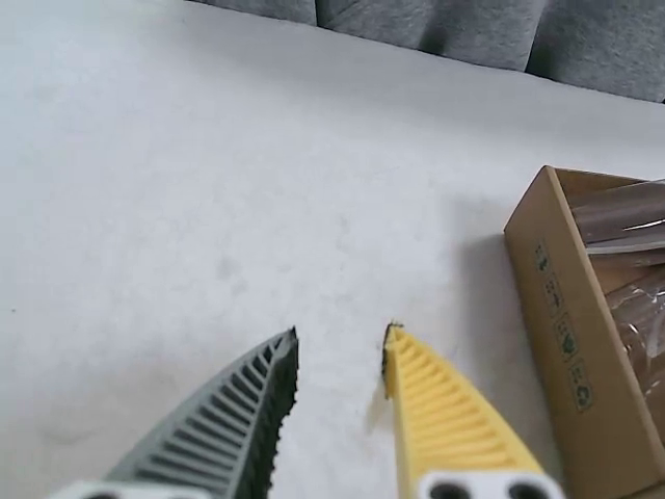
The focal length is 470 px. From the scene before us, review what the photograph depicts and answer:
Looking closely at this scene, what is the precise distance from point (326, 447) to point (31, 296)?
13.1cm

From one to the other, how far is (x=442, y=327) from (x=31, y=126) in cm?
22.6

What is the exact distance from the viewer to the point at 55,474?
15.6cm

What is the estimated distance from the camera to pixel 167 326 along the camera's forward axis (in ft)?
0.631

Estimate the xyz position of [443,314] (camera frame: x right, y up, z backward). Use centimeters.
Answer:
(5.6, -3.1, -22.3)

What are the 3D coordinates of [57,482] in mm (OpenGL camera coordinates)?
(-88, -77, -155)

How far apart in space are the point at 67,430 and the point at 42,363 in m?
0.028

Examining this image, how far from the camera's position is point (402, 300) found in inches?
8.76

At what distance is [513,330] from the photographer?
226 mm

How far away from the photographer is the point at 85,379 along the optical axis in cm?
17.5

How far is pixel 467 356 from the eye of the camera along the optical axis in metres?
0.213

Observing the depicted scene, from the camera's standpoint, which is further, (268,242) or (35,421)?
(268,242)

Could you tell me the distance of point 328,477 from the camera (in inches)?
6.84

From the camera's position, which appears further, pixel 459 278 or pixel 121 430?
pixel 459 278

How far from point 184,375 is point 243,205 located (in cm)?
9.0

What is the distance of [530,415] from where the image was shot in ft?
0.661
